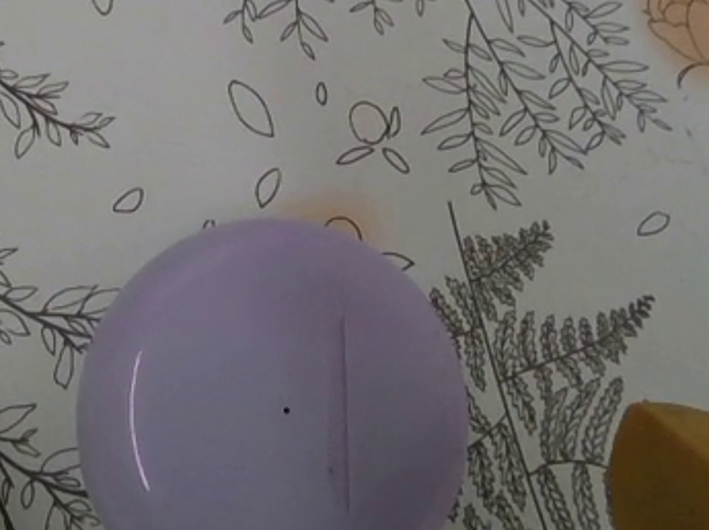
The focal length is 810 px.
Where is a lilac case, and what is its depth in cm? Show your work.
Location: (272, 422)
Edges: (77, 423), (467, 423)
Size in pixels = 467 − 77 = 390 px
True size ≈ 5.0 cm
Depth = focal length × true size ÷ size in pixels = 810 × 5.0 ÷ 390 = 10.4 cm
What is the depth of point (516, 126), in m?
0.133
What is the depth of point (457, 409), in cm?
10.3
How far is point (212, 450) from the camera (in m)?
0.095
